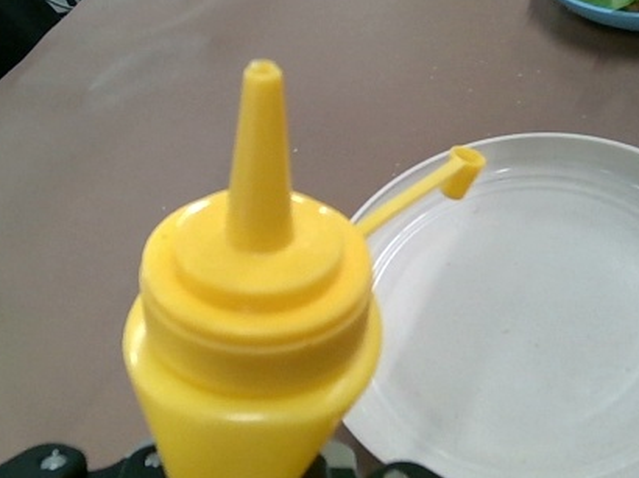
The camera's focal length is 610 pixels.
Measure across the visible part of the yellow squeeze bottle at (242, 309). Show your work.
Physical size ~ 4.2 cm
Edge pixels: (142, 257), (371, 377)
Apparent size = sqrt((371 - 142)**2 + (377 - 257)**2) = 259 px
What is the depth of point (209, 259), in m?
0.093
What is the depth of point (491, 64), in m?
0.431
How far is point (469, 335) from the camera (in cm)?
29.1
